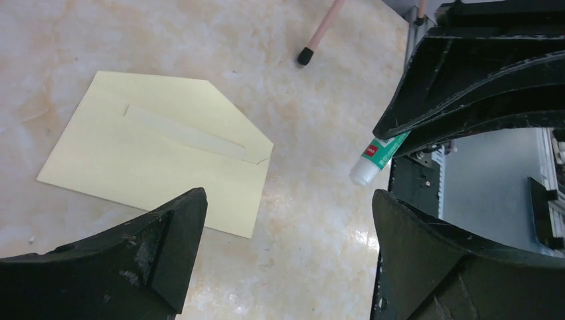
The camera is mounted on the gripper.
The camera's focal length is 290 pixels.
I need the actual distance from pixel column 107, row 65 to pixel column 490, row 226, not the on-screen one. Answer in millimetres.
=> My estimate is 715 millimetres.
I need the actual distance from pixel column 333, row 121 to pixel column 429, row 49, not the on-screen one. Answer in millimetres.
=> My estimate is 257 millimetres.
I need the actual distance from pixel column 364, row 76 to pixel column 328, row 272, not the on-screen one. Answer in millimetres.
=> My estimate is 351 millimetres.
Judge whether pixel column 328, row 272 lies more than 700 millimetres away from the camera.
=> no
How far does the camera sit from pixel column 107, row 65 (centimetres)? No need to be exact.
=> The camera is 32 centimetres from pixel column 107, row 65.
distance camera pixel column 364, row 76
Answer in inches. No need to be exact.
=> It's about 21 inches away.
